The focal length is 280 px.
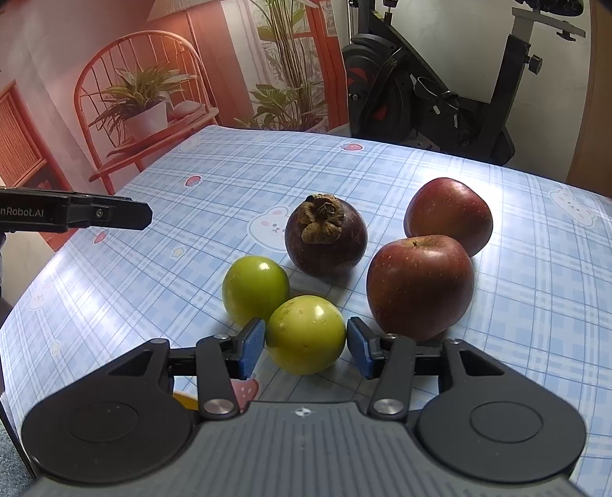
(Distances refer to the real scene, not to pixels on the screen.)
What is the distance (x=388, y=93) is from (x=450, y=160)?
0.802 meters

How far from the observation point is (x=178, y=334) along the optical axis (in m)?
0.209

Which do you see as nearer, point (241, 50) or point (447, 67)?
point (241, 50)

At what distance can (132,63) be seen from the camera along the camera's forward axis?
0.585 m

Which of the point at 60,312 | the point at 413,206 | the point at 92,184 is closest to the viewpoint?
the point at 413,206

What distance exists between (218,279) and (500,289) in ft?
0.752

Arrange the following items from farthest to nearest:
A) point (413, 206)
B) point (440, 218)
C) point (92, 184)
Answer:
point (92, 184) → point (413, 206) → point (440, 218)

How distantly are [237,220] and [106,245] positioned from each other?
202 millimetres

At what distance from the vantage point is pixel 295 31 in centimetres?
77.0

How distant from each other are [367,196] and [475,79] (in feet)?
3.440

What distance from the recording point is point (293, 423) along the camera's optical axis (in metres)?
0.051

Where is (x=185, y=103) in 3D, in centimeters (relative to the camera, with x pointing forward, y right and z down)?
(75.0, -36.5, -44.2)

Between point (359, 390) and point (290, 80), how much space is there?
98.0cm

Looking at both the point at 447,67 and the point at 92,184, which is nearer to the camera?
the point at 92,184

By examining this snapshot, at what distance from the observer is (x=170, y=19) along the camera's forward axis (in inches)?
22.13

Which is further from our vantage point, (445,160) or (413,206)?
(445,160)

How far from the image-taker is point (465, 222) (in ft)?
0.550

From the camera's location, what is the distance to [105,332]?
223 millimetres

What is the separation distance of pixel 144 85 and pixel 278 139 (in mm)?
563

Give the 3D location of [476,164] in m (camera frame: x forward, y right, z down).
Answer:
(0.297, 0.205, -0.101)

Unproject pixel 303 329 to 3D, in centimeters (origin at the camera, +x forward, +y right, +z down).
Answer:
(13.5, -0.1, 3.8)

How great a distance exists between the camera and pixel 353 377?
0.163 meters

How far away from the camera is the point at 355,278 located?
0.711ft
